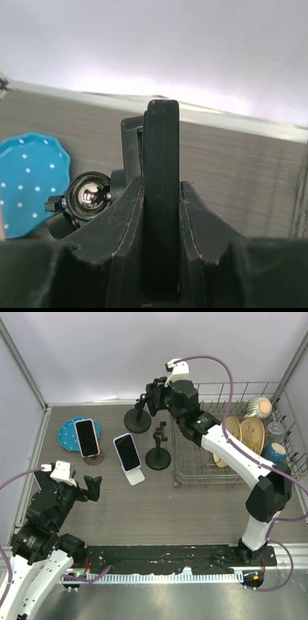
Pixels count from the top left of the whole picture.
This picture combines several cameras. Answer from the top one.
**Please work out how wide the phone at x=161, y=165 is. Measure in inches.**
0.4

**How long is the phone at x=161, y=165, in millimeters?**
68

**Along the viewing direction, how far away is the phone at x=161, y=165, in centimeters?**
11.6

